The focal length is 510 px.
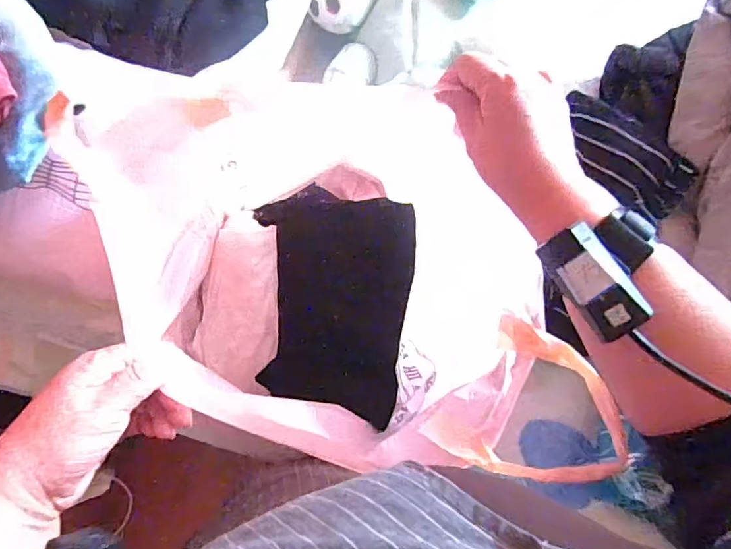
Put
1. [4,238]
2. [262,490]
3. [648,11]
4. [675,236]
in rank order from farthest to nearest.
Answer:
[648,11] → [675,236] → [4,238] → [262,490]

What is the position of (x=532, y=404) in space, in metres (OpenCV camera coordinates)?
(0.249, 0.193, 0.754)

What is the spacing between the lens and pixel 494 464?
399mm

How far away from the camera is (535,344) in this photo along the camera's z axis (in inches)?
16.78

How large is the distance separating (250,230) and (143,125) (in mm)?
244

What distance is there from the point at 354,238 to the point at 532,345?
0.270 meters

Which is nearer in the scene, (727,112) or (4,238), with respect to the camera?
(4,238)

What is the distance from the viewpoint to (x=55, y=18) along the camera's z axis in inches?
19.75

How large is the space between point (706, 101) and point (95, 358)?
801 millimetres

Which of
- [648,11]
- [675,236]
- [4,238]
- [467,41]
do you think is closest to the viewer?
[4,238]

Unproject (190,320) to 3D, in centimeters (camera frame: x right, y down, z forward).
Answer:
(-22.1, 5.9, 64.3)

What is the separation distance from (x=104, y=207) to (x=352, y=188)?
447 mm

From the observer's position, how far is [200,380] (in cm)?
36.0

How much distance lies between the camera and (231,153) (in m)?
0.689

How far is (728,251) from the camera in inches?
25.79

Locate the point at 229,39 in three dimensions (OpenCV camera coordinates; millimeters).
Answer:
(-154, -265, 578)

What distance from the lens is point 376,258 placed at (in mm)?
617

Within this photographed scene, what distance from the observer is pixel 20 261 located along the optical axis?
1.858ft

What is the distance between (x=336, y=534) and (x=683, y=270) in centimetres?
26.2

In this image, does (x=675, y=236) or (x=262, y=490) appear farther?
(x=675, y=236)

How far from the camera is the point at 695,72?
0.719 meters

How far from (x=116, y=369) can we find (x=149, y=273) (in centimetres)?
8.4

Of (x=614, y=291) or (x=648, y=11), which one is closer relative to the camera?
(x=614, y=291)
